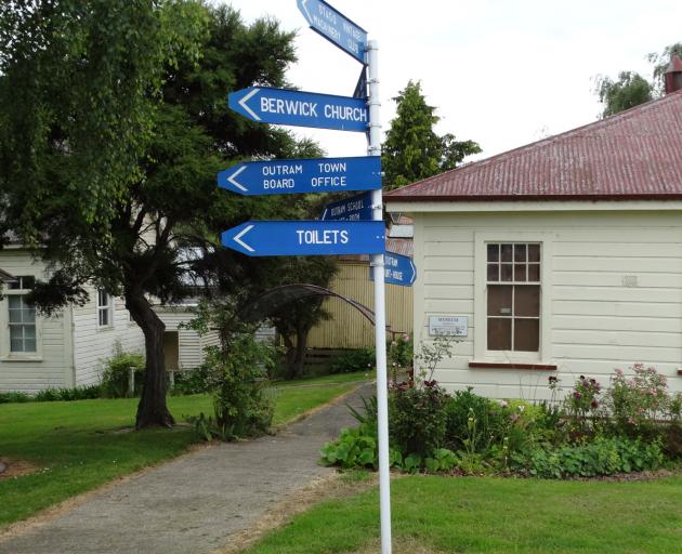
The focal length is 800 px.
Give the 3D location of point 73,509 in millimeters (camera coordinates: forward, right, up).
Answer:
(7637, -2548, -2208)

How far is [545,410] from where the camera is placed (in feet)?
32.5

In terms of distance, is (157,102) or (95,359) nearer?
(157,102)

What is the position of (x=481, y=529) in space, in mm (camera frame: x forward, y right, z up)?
(6082, 1062, -1915)

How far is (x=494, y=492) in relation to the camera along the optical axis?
7344 mm

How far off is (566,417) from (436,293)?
2.34 metres

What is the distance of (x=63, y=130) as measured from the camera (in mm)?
9031

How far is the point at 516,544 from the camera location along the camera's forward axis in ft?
18.8

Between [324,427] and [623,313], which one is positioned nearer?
[623,313]

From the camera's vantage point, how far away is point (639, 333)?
10.5 metres

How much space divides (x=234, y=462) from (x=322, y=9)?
21.0ft

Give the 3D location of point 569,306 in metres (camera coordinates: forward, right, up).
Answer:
(10.62, 3.03, -0.39)

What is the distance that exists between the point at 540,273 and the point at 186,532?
612cm

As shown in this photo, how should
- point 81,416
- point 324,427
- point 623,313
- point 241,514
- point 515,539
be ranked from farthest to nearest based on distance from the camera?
point 81,416 → point 324,427 → point 623,313 → point 241,514 → point 515,539

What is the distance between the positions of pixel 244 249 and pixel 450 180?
7.16 metres

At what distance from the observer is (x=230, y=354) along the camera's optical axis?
1127 cm

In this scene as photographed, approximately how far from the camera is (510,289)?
10797 mm

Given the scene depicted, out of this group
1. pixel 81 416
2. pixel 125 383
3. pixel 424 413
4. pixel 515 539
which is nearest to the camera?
pixel 515 539

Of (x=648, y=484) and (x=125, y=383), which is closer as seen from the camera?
(x=648, y=484)

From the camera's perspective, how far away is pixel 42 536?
6684mm

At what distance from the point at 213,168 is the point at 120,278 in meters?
2.04

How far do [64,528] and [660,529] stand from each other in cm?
489

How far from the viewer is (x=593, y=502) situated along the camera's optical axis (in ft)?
23.1
